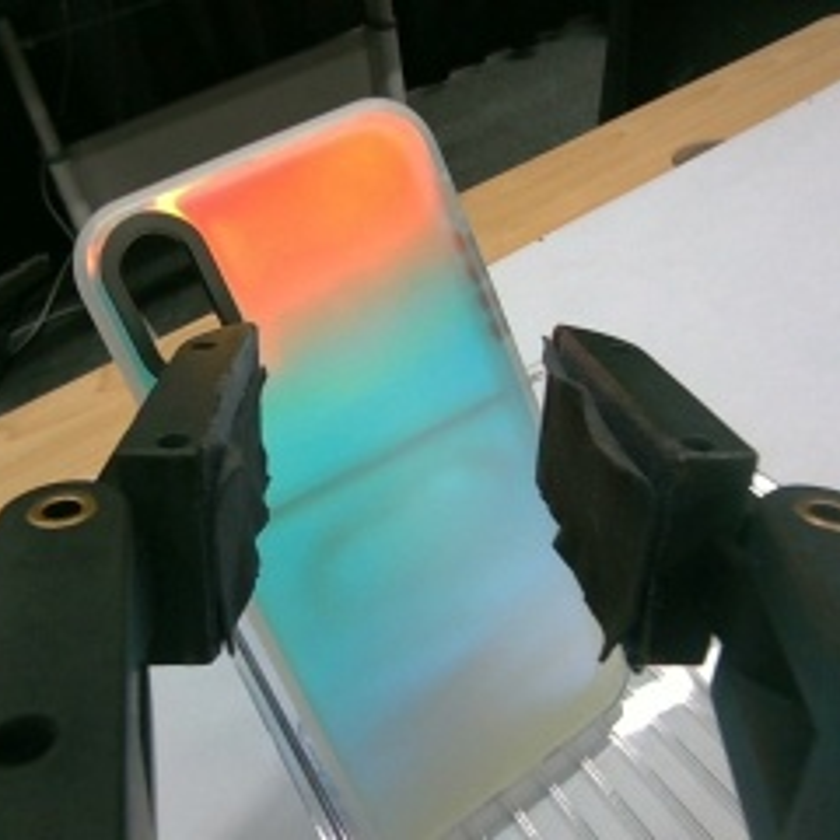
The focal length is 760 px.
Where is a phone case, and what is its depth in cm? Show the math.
Location: (421, 673)
Endpoints: (231, 154), (496, 794)
Size in the image = sqrt((496 - 231)**2 + (794 - 154)**2) = 693 px
Actual size ~ 14.9 cm
Depth = focal length * actual size / size in the image = 760 * 14.9 / 693 = 16.3 cm
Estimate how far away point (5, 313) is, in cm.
177.1
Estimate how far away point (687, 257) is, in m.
0.33
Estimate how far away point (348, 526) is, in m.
0.15
